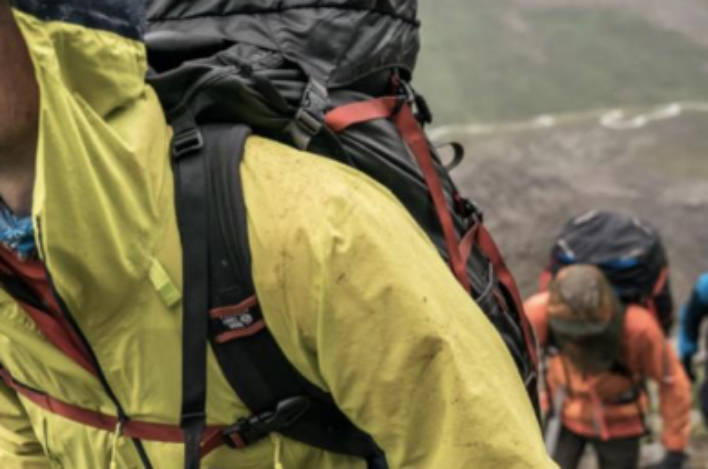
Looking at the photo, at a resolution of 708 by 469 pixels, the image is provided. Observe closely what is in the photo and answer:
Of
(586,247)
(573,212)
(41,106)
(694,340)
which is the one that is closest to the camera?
(41,106)

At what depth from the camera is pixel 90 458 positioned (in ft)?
8.90

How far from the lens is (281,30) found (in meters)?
2.77

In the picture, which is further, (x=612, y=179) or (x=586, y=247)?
(x=612, y=179)

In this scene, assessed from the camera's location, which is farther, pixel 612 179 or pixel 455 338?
pixel 612 179

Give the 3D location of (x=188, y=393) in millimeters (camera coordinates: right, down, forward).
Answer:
(-351, 338, 2399)

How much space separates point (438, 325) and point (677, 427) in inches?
281

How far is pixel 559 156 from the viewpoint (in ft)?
230

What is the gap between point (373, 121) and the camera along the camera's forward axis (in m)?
2.73

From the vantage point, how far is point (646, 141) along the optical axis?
75.8 metres

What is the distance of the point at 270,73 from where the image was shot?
8.51ft

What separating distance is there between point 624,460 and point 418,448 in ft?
19.4

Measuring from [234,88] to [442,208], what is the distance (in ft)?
1.86

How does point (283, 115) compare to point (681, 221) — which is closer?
point (283, 115)

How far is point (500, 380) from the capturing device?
2.39 meters

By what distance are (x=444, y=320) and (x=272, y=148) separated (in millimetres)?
512

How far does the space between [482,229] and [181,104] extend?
2.74 feet

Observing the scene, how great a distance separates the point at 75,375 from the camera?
99.1 inches

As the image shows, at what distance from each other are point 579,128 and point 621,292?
248 feet

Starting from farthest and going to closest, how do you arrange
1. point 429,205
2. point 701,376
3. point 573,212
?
1. point 573,212
2. point 701,376
3. point 429,205

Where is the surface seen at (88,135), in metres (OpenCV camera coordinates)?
(-0.52, -0.19, 2.17)

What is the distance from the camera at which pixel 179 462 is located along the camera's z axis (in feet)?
8.21

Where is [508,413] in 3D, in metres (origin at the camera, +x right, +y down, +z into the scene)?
(0.31, 0.36, 2.35)
